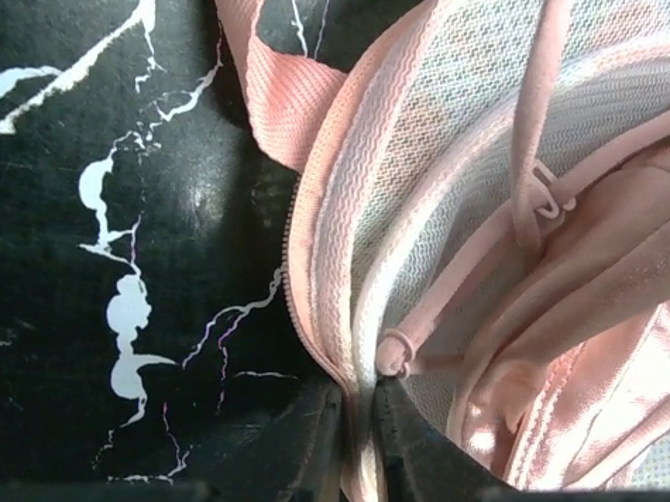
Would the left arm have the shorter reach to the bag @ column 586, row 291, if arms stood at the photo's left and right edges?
No.
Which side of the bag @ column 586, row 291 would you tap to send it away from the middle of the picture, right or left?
Left.
